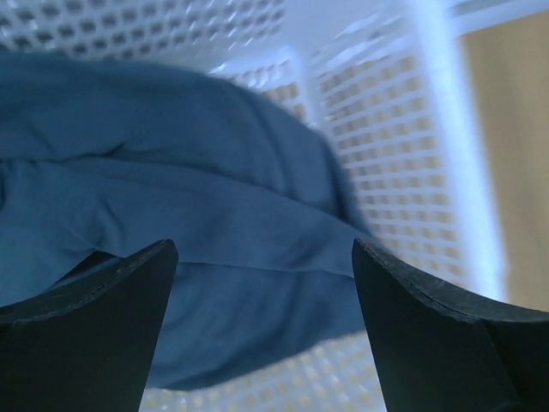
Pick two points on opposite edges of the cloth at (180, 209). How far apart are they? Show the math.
Physical size ≈ 22.2 cm
Edge pixels: (172, 388), (187, 71)
Apparent size = √((187 - 172)² + (388 - 71)²) = 317 px
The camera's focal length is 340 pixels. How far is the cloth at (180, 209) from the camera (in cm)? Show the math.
Depth = focal length · physical size / apparent size = 340 · 22.2 / 317 = 23.8 cm
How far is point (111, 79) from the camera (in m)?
0.21
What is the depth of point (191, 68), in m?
0.24
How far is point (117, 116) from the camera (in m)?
0.21
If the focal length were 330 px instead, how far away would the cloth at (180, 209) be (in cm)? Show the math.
Depth = focal length · physical size / apparent size = 330 · 22.2 / 317 = 23.1 cm
